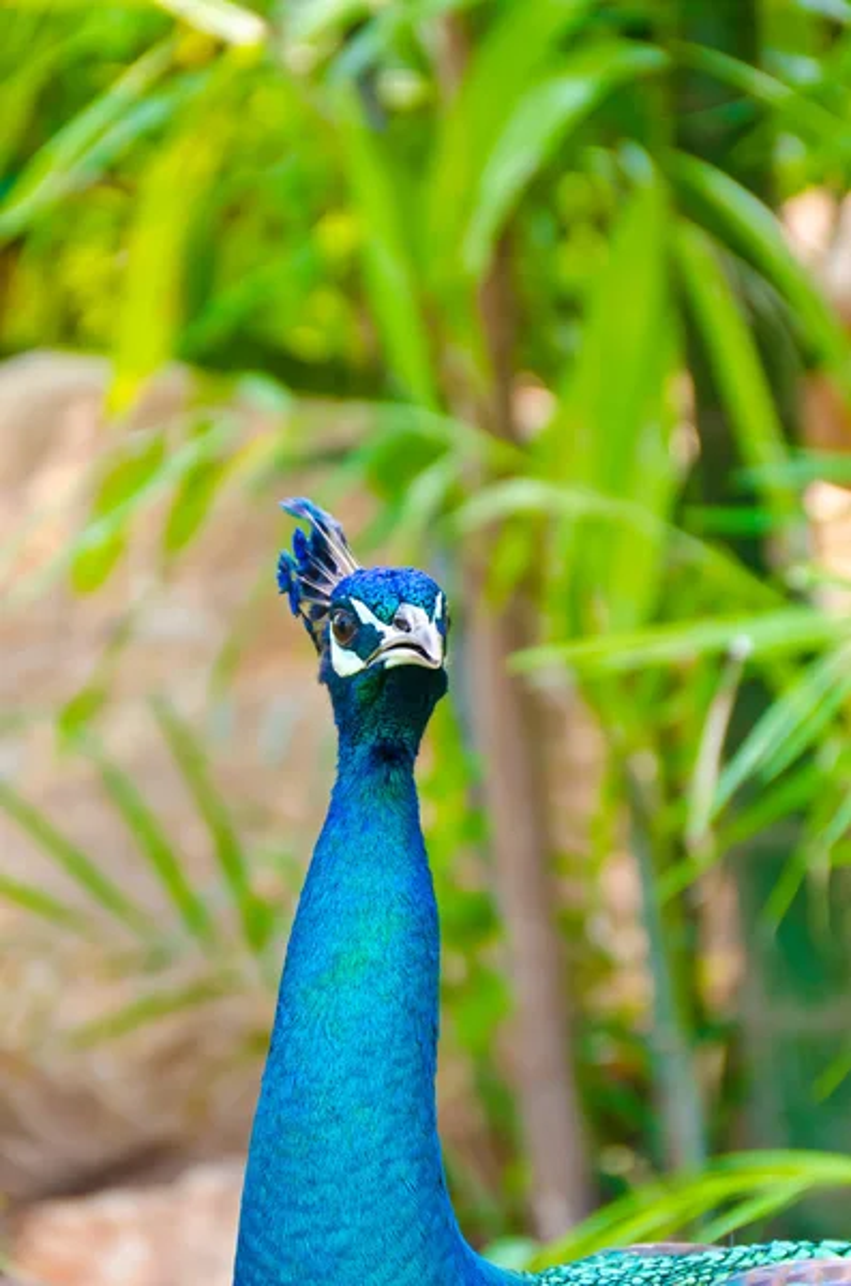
Find the depth of the bamboo leaf @ <166, 245>. [m] Tell me briefly.
Roughly 1.85m from the viewpoint.
Length of the straight line joining the bamboo leaf @ <166, 245> and the sunlit leaf @ <389, 256> (m)? Answer in a sentence.
The distance is about 0.16m.
Camera distance of the green leaf @ <622, 416> (m)? Answer in a sentence.
The green leaf @ <622, 416> sits about 1.74m away.
Using depth, how far is the point at <196, 605> from the green leaf @ <622, 416> (m)? Tell me briefly.
Approximately 0.92m.
